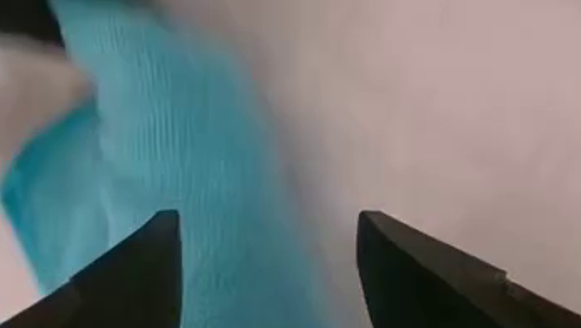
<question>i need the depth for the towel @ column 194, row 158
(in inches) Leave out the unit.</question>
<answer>7</answer>
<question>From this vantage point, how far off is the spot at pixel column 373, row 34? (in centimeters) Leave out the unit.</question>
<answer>18</answer>
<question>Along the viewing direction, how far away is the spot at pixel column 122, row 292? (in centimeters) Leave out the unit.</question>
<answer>7</answer>
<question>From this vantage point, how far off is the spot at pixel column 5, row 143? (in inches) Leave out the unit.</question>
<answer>8</answer>
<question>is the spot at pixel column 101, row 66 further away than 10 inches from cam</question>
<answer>nope</answer>
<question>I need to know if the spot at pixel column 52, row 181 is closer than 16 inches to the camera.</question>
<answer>yep</answer>
